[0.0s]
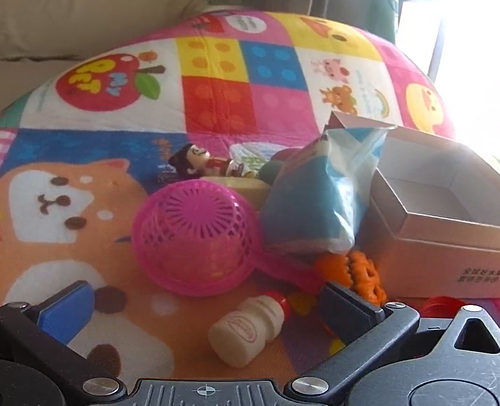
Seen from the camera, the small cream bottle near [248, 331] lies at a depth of 0.17 meters.
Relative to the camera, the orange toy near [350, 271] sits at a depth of 0.19 meters.
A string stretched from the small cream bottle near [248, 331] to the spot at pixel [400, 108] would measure 0.56 meters.
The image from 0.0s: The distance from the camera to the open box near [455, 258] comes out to 0.22 meters.
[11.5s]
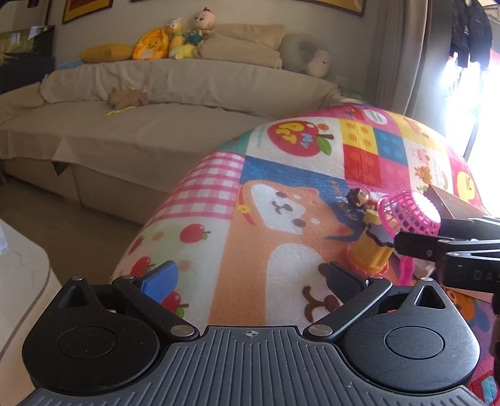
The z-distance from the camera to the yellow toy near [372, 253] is 0.21 meters.
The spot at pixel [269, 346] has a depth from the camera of 0.05 meters.
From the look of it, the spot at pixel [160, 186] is 0.75 meters from the camera.
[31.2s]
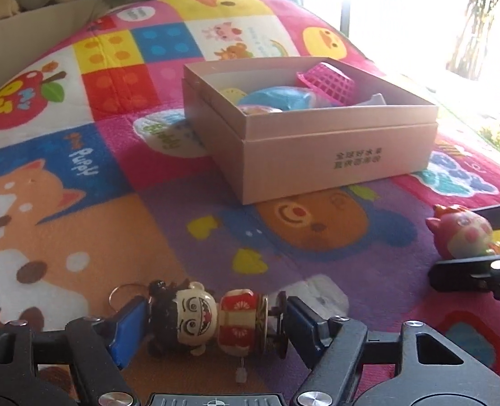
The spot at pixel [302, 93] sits 0.33 meters from the camera.
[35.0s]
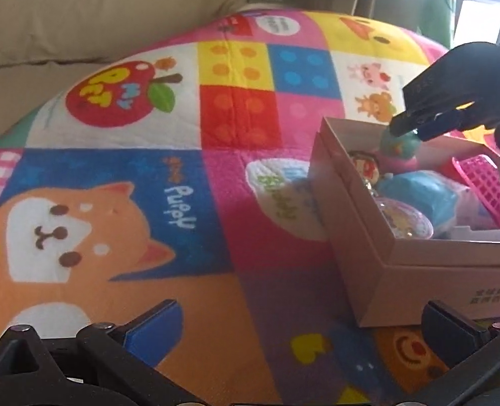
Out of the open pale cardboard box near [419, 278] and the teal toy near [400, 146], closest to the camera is the open pale cardboard box.
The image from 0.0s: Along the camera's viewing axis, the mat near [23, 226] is 0.22 meters out.
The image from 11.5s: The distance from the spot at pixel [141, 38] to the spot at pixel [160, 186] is 1.24 meters.
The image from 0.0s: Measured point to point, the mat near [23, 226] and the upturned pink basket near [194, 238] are 0.13 meters apart.
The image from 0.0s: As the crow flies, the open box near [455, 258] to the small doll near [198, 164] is 0.22 meters.
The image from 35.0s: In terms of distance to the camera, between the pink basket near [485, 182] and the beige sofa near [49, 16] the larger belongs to the beige sofa.
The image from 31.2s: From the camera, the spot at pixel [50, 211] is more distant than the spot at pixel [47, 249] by 0.03 meters.
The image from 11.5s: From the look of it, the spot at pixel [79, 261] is 0.73 meters from the camera.
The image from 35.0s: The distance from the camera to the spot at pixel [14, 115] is 0.66 meters.
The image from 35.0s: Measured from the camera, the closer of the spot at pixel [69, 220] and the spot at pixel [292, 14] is the spot at pixel [69, 220].
